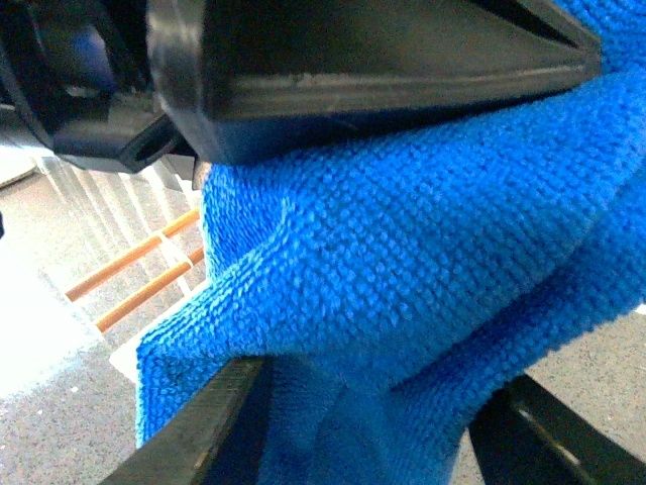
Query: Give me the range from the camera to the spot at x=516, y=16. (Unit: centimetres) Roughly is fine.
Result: ~7cm
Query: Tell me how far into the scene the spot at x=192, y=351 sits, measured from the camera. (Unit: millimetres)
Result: ~84mm
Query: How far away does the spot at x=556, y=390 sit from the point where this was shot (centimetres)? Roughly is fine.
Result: ~35cm
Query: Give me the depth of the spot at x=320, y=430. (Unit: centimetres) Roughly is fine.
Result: ~10cm
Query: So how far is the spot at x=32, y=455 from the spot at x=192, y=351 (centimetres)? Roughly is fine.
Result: ~48cm
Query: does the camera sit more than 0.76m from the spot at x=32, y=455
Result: no
